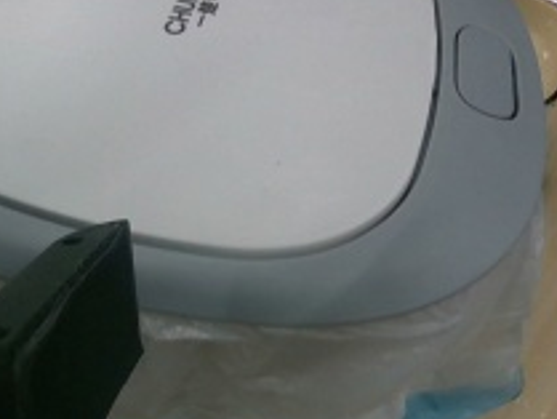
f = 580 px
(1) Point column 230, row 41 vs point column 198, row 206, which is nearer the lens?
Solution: point column 198, row 206
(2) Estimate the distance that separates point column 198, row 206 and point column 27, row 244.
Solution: About 0.040 metres apart.
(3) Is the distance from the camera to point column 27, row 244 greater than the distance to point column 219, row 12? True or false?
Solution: false
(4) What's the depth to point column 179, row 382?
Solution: That's 0.170 metres.
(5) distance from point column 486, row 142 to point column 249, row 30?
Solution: About 0.078 metres, straight-line.
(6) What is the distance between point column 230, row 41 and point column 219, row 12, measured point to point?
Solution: Around 0.013 metres, point to point.
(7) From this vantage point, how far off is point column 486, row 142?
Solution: Approximately 0.163 metres.
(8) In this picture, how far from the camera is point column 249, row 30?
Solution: About 0.177 metres from the camera.
